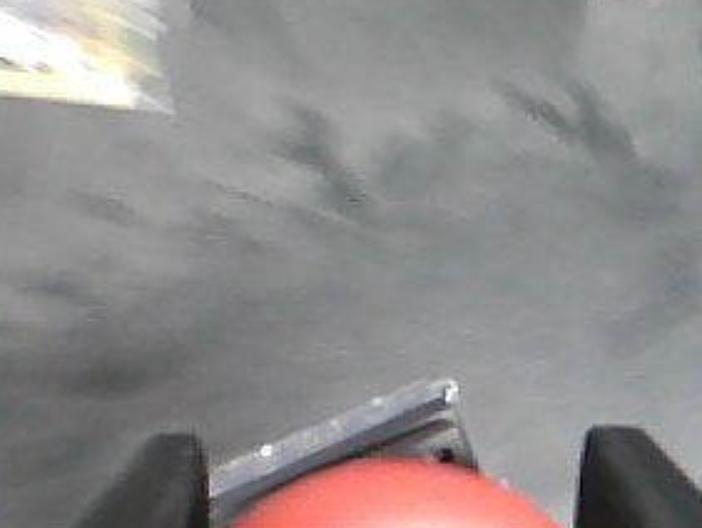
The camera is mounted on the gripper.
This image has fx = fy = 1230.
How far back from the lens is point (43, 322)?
0.307 metres.
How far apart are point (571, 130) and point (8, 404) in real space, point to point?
0.159 metres.
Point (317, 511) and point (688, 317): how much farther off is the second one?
0.210 metres.
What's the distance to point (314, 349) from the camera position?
0.306 metres.
